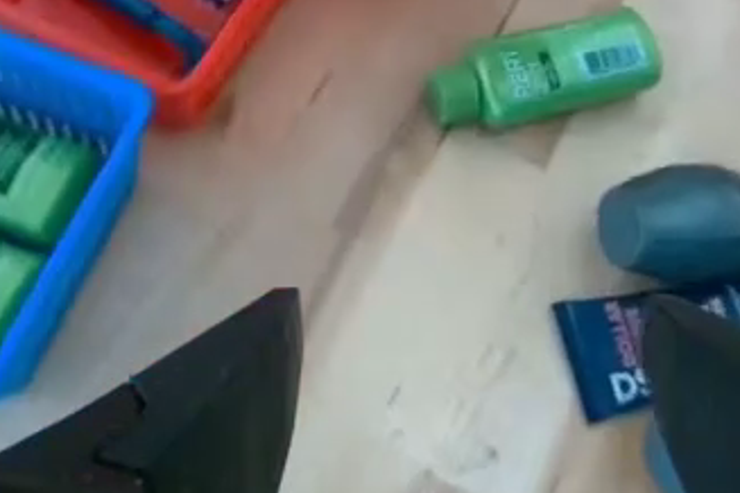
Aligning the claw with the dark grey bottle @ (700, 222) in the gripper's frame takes 3.6 in to the right and 1.7 in down.
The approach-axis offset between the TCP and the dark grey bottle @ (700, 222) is 5.6 in.
